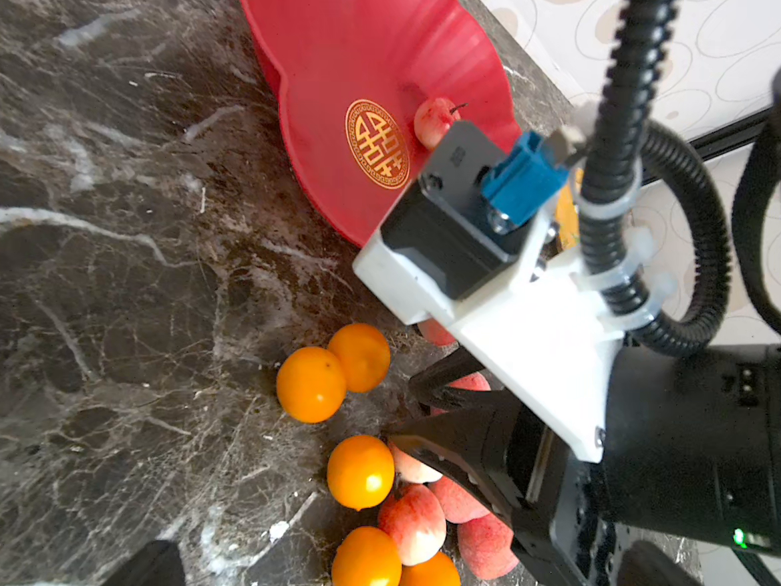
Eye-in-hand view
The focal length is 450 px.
Input: Quick check: fingertips to the red flower-shaped fruit bowl seen at (x=367, y=37), along the approach axis, how far in cm?
Output: 30.3 centimetres
Input: How far must I push the gripper forward so the fingertips line up with the peach seen at (x=411, y=516) in cm?
Output: 9.4 centimetres
Input: So is the red flower-shaped fruit bowl seen at (x=367, y=37) left of the fingers, or right of them?
Output: left
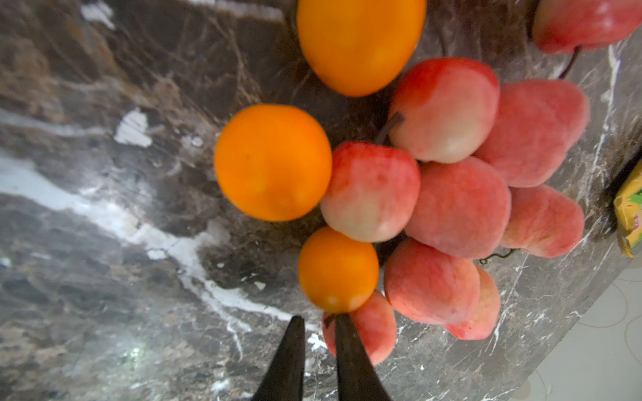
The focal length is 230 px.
Input: Quick check: fingertips to the peach seen at (x=431, y=281), along the approach axis, how far in cm?
Output: 1.0 centimetres
Input: So is the peach seen at (x=431, y=281) left of the fingers, or right of them?
Output: right
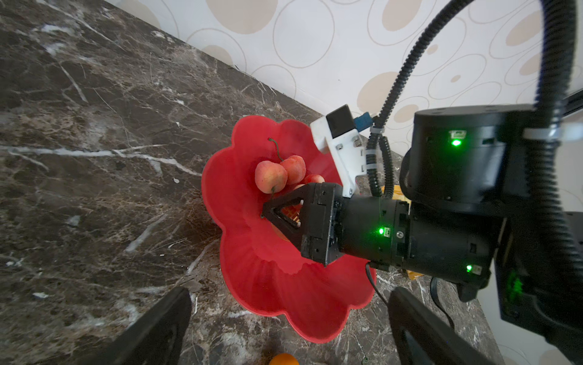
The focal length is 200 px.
Input: Quick check: fingertips to the red flower-shaped fruit bowl seen at (x=276, y=283), along the approach axis, how far in cm?
Output: 9.0 centimetres
Input: So is the red flower-shaped fruit bowl seen at (x=276, y=283) left of the fingers, or right of them?
Output: left
